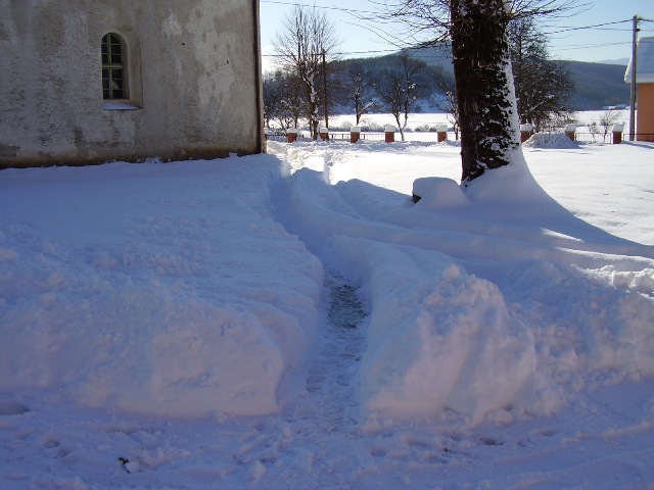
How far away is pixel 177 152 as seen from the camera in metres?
14.5

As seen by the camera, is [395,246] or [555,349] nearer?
[555,349]

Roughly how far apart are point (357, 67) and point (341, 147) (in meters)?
49.2

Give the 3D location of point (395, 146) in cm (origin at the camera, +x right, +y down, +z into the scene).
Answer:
(276, -394, 2630)

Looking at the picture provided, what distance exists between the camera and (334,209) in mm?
9844

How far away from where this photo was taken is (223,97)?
49.8 feet

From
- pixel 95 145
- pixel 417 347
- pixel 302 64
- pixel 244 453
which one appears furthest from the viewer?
pixel 302 64

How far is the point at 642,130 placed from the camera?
35.2m

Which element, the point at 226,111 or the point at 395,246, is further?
the point at 226,111

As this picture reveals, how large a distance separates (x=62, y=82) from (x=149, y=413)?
10135 mm

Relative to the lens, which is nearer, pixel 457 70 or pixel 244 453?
pixel 244 453

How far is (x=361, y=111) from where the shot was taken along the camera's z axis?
6022 centimetres

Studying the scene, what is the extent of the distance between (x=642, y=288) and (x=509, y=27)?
624 centimetres

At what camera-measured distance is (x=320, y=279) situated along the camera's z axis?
6633 millimetres

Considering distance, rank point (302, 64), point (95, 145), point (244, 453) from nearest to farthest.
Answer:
1. point (244, 453)
2. point (95, 145)
3. point (302, 64)

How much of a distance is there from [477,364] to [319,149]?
63.4 feet

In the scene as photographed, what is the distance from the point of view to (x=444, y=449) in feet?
12.5

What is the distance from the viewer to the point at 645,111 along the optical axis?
117 feet

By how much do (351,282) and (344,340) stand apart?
160cm

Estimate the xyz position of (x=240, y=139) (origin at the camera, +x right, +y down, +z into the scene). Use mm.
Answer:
(-2069, -2535, 15773)

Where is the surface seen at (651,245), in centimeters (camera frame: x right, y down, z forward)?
(335, 1, 680)

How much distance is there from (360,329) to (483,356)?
1.52 m

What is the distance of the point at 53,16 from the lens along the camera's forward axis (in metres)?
12.2
